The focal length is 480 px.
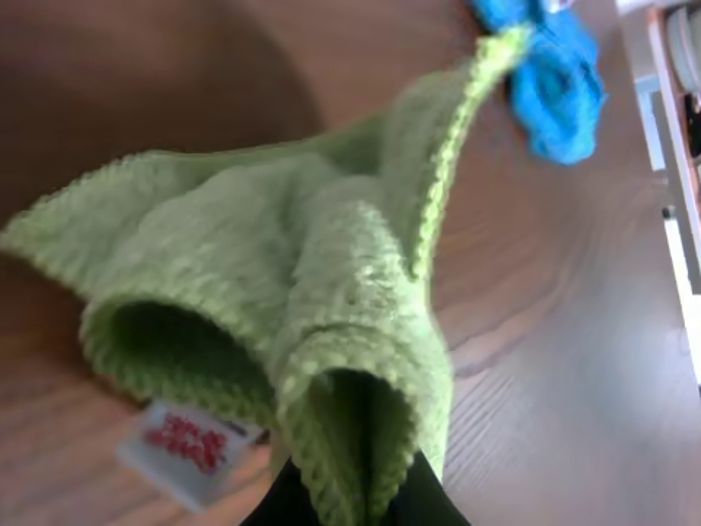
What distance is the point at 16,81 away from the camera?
0.13 m

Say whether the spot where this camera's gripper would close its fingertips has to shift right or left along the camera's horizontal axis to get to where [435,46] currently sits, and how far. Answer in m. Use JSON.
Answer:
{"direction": "right", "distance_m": 0.055}

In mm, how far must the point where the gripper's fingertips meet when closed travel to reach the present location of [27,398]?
89

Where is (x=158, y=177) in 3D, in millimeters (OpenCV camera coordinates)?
(-60, -27, 148)

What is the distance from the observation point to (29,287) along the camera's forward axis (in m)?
0.13

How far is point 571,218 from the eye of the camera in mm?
445

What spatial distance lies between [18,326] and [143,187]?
0.165 ft

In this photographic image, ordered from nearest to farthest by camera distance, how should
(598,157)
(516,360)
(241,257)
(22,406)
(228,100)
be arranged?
(241,257)
(22,406)
(228,100)
(516,360)
(598,157)

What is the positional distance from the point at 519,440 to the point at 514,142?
22.1 cm

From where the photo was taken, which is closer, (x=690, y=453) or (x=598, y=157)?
(x=598, y=157)

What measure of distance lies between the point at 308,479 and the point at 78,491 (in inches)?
3.99

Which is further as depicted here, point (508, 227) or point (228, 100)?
point (508, 227)

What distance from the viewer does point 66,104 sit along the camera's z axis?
140 millimetres

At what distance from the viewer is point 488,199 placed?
327 millimetres

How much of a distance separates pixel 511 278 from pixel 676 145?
870mm

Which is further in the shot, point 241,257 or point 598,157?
point 598,157

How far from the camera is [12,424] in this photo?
0.397 feet

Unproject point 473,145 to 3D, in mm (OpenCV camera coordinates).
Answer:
(84, -80, 321)

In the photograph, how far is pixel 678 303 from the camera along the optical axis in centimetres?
76.1

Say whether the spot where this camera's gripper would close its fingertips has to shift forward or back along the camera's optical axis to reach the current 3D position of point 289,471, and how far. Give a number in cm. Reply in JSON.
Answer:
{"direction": "back", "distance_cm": 2.8}

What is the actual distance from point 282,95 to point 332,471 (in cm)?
17.2

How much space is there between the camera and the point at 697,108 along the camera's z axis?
1.05 meters

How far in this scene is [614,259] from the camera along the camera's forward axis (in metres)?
0.53

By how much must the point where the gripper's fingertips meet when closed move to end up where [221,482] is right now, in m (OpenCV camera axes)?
(-0.043, 0.041, 0.065)

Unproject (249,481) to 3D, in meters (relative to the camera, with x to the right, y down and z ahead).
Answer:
(-0.036, 0.077, 0.167)

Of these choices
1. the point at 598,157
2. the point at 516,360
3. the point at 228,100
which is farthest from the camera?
the point at 598,157

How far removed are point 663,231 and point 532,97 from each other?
20.99 inches
